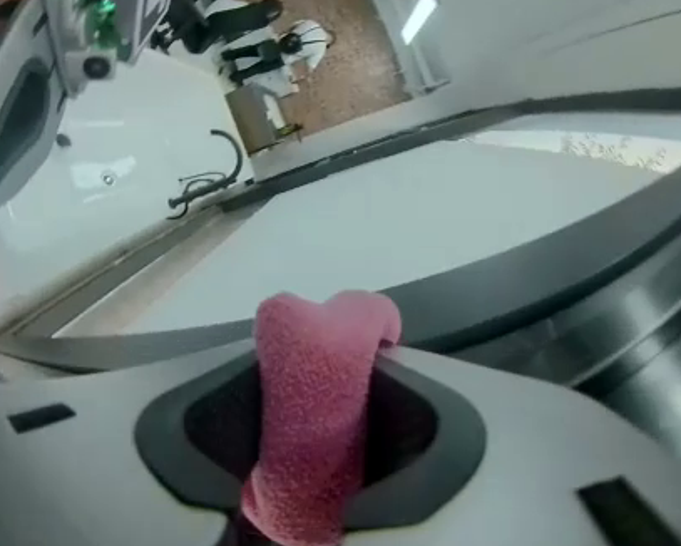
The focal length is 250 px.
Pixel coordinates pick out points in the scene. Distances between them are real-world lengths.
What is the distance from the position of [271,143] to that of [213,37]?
2.891 ft

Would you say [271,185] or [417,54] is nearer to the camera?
[271,185]

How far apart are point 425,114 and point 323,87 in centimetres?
166.4

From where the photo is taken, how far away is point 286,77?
250.0 cm

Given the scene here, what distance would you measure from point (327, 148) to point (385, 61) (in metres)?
1.859

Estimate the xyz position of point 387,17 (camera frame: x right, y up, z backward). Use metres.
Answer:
(0.738, 3.263, -2.234)

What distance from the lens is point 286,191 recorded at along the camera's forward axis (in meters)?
1.607

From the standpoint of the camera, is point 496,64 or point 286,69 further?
point 286,69

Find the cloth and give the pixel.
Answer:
(317, 411)

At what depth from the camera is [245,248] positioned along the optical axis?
2.503ft

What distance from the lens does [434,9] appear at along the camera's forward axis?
1.367 meters

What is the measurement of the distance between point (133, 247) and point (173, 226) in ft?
1.020

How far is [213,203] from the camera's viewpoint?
166.7 centimetres

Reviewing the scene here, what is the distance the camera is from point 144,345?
215 millimetres

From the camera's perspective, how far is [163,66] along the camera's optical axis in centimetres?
71.5

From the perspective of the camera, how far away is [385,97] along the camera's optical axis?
291.3cm

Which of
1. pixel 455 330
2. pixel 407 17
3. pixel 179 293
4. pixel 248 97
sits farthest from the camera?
pixel 407 17

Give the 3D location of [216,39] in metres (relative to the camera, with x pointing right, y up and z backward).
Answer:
(-0.835, 1.558, -1.111)
